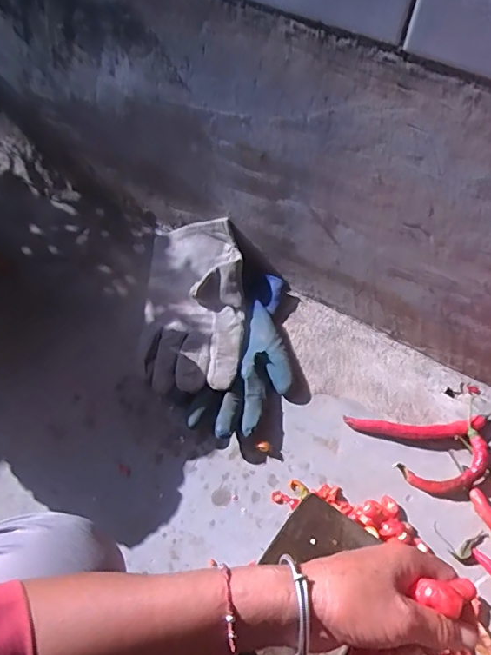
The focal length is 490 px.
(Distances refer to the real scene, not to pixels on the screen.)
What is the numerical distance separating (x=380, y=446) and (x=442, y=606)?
0.814ft

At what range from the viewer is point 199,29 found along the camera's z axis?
18.00 inches

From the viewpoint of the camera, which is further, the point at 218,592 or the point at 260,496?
the point at 260,496

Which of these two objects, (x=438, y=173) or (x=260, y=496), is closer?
(x=438, y=173)

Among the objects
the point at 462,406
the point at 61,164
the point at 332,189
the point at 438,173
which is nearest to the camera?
the point at 438,173

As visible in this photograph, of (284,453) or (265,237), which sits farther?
(265,237)

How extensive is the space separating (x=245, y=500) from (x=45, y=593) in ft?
0.844

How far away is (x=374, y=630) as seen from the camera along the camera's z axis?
27.6 cm

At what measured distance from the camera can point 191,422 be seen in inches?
20.73

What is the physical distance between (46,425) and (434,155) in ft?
1.614

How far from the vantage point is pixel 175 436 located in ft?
1.778

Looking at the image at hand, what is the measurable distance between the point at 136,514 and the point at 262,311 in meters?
0.276

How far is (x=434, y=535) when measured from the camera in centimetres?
48.8

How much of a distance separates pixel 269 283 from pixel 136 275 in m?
0.185

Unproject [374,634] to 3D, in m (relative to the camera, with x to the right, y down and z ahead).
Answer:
(0.074, 0.177, 0.277)

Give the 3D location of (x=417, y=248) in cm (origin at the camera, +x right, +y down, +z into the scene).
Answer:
(16.7, -7.6, 48.7)

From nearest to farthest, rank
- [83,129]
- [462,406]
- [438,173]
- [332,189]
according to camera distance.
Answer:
[438,173], [332,189], [462,406], [83,129]

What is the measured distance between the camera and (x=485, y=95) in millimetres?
363

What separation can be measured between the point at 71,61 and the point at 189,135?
180 millimetres

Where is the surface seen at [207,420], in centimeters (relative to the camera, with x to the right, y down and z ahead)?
(-4.2, 10.3, 54.0)

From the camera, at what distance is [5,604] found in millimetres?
268

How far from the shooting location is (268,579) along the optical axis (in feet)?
0.947

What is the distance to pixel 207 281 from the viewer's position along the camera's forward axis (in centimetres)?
60.7
